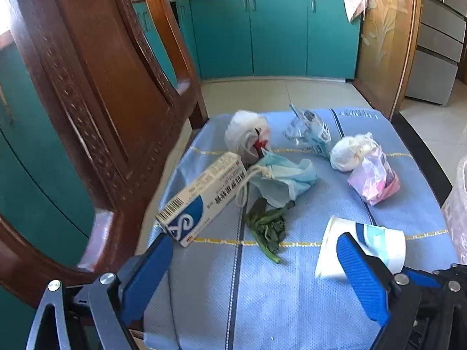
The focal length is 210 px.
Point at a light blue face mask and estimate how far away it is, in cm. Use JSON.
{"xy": [282, 179], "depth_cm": 23.7}
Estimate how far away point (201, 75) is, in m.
1.53
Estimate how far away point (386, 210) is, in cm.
24.0
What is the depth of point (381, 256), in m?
0.16
